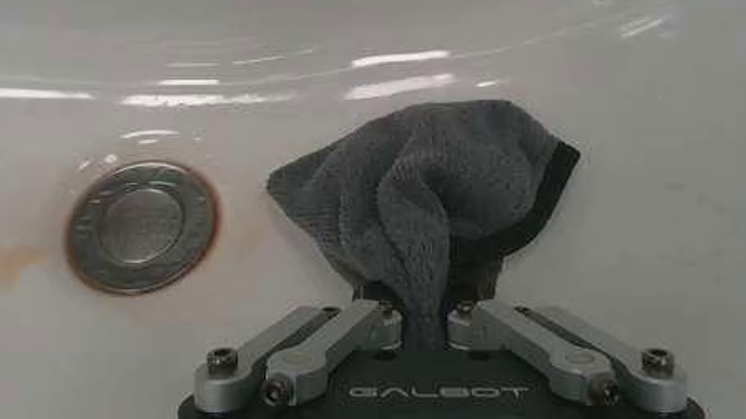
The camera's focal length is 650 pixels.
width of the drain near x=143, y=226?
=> around 60 millimeters
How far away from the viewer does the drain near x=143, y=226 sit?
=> around 264 millimeters
